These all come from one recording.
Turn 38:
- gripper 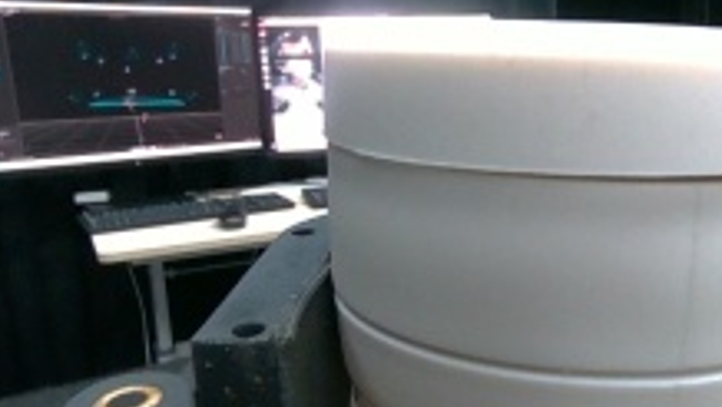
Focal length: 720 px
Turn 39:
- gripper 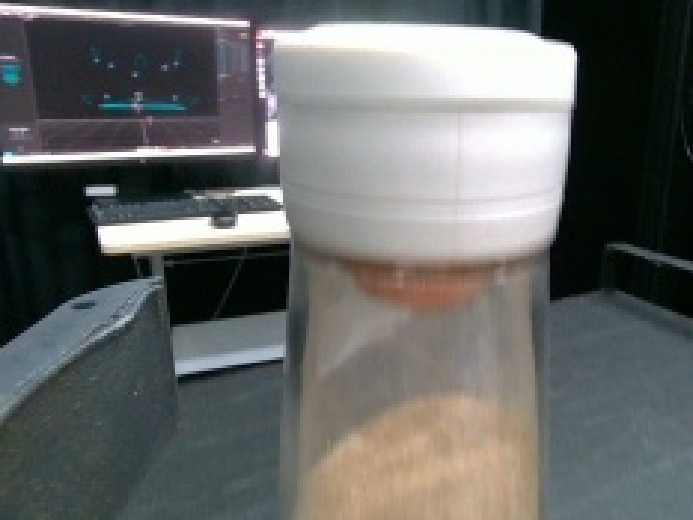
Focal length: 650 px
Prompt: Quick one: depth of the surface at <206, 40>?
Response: 5.3 ft

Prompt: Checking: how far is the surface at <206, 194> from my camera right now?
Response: 5.4 ft

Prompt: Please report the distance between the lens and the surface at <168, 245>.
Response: 4.1 ft

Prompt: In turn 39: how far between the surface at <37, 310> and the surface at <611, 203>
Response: 4.8 ft

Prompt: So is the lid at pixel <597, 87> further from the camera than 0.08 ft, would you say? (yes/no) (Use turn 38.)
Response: yes

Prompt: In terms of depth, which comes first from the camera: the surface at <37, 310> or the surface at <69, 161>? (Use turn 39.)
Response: the surface at <69, 161>

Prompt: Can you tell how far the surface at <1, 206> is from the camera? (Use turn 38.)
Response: 5.8 ft

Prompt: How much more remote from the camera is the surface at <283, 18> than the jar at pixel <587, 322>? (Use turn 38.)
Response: 5.6 ft

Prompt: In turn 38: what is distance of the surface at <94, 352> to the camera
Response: 6.2 ft

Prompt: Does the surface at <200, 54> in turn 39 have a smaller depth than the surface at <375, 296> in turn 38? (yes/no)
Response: no

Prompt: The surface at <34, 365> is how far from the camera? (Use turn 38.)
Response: 6.0 ft

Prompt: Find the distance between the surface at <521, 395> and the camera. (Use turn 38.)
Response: 0.2 ft

